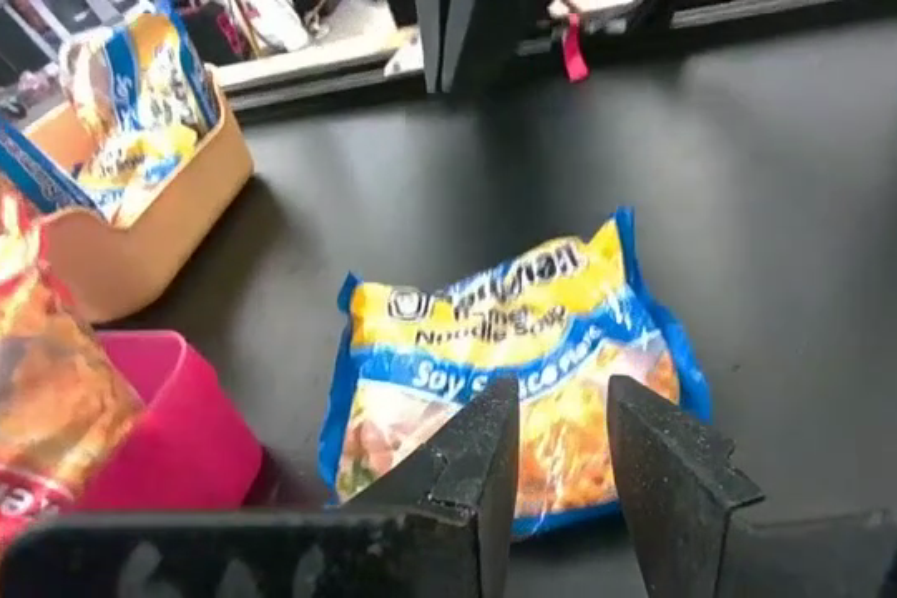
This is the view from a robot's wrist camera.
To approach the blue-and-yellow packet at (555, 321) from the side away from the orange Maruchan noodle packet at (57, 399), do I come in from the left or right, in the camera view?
Right.
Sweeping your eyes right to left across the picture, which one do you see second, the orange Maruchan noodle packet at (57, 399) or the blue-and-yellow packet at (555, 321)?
The orange Maruchan noodle packet.
